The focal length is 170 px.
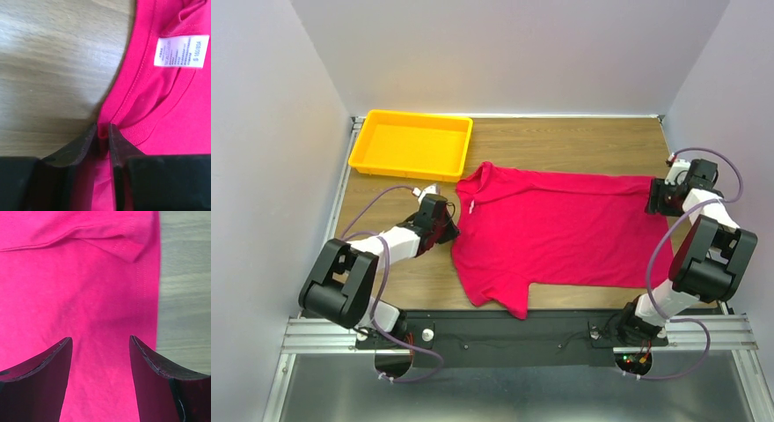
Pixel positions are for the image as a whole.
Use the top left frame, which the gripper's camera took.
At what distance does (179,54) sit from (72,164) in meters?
0.121

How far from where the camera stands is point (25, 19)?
11.2 cm

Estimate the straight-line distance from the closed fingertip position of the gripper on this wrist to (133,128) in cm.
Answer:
3.1

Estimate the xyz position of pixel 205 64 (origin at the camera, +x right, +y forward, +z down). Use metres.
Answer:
(0.108, 0.181, -0.044)

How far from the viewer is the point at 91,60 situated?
135mm

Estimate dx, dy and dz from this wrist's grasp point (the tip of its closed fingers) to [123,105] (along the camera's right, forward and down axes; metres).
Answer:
(0.018, 0.002, -0.019)

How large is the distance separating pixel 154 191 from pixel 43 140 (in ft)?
0.400

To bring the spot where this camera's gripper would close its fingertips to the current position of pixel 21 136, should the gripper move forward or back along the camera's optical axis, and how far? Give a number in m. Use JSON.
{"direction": "back", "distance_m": 0.020}

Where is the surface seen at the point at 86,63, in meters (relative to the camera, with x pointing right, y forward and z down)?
(-0.015, 0.134, -0.032)

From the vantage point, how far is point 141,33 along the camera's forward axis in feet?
0.465

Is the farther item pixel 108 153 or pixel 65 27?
pixel 108 153

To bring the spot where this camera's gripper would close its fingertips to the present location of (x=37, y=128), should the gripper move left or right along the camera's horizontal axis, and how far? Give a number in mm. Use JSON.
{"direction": "left", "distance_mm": 50}

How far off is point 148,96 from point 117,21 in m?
0.070

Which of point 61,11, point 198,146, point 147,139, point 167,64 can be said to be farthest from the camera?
point 198,146

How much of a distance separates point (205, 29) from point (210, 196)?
0.566 feet

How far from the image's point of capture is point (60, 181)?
5.0cm

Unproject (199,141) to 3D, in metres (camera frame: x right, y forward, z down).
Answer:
(0.117, 0.210, 0.045)

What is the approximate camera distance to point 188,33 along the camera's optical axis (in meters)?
0.149

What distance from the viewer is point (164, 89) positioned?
165mm

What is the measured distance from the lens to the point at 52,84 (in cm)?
12.8

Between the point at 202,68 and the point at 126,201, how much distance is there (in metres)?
0.180

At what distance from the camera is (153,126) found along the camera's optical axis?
6.71 inches

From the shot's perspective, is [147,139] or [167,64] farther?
[147,139]

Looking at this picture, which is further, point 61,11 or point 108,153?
point 108,153

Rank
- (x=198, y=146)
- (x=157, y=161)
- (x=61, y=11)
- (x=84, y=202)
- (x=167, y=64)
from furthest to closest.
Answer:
(x=198, y=146)
(x=167, y=64)
(x=61, y=11)
(x=84, y=202)
(x=157, y=161)

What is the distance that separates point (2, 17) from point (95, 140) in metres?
0.100

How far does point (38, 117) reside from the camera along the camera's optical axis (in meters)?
0.130
